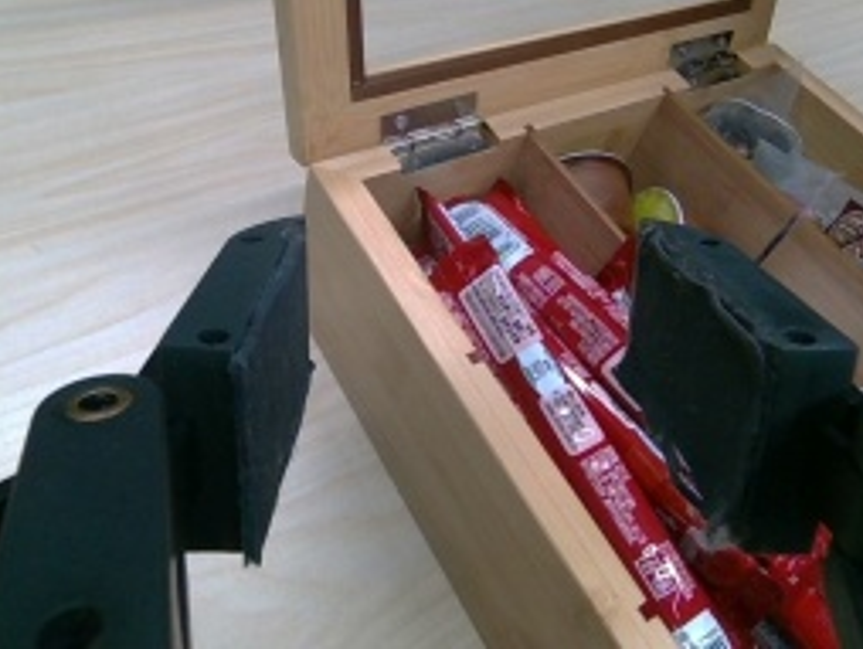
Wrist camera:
Operator: What should the robot do to move the hinge @ <433, 130> to where the box @ <528, 28> is? Give the distances along the camera's left/right, up/down and forward/back. (Unit: millimeters)
Robot: 34 millimeters to the right, then 39 millimeters up, then 15 millimeters forward
Operator: Check this for me: is the hinge wider than 30 millimeters?
Robot: no
